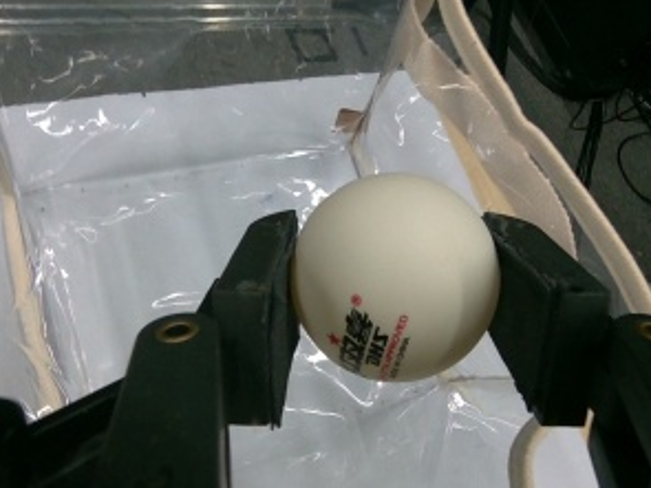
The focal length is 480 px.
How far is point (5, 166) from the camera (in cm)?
27.0
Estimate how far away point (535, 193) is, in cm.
21.2
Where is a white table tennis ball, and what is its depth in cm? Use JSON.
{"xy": [393, 261], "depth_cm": 7.7}
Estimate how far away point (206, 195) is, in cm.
34.3
